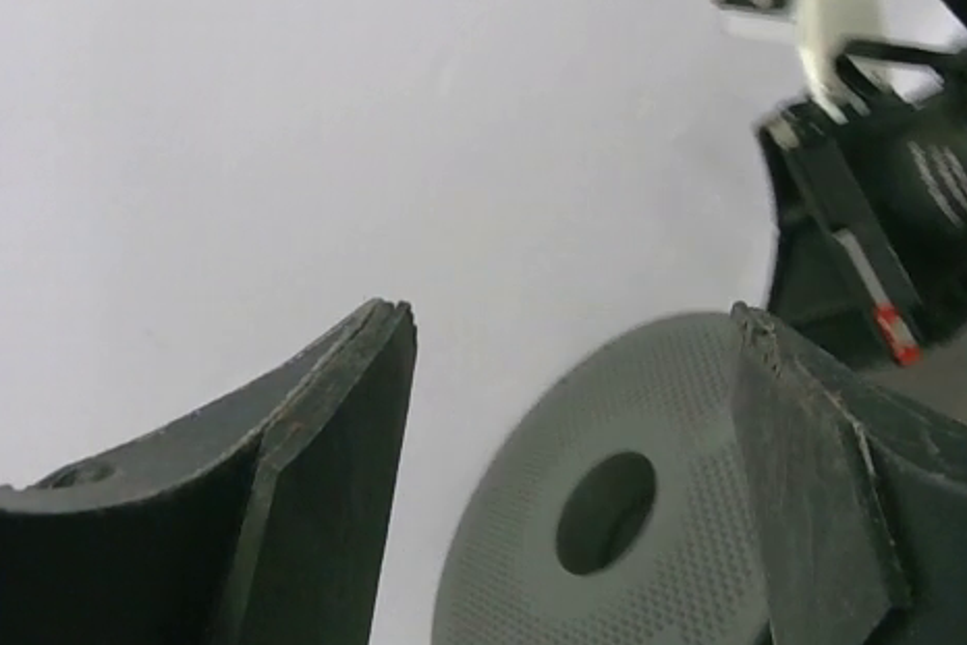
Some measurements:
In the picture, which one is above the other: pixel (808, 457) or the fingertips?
The fingertips.

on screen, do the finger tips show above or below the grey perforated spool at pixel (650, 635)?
Above.

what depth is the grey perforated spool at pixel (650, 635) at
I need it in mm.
272 mm.

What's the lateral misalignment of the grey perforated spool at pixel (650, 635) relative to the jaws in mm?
24 mm to the right.

